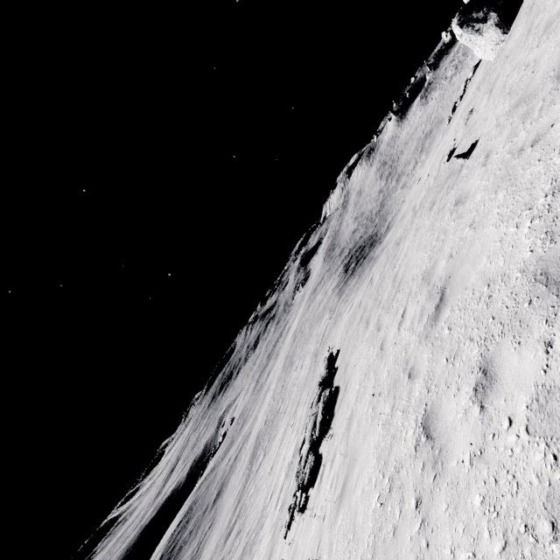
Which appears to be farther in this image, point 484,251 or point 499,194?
point 499,194

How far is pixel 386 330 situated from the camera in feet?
26.2

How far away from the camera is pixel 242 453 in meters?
46.6

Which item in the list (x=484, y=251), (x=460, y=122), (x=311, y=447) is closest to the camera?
(x=484, y=251)

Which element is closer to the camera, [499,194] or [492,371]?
[492,371]

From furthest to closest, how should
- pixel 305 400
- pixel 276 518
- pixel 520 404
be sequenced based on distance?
pixel 305 400, pixel 276 518, pixel 520 404

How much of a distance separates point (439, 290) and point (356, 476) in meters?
3.82

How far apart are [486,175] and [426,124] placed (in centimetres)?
6689

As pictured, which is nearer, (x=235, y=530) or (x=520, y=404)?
(x=520, y=404)

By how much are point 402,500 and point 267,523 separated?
72.0 ft

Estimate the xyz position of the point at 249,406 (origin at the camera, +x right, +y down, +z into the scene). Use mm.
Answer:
(-8194, 34319, 76000)

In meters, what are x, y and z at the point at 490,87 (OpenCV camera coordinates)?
(7.88, -7.22, 10.48)

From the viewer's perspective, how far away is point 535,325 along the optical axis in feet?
8.39

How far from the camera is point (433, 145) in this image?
37.8 meters

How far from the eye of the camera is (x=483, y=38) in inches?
498

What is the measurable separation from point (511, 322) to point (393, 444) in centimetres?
258

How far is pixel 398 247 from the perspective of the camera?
14141mm

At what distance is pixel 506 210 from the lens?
4.22m

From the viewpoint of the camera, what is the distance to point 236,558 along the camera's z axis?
847 inches

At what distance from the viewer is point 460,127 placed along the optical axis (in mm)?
14328

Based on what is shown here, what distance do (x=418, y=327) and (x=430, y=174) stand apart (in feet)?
61.0

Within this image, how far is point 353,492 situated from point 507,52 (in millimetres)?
14862

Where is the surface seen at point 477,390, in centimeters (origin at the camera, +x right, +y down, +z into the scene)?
(207, 116, 294)
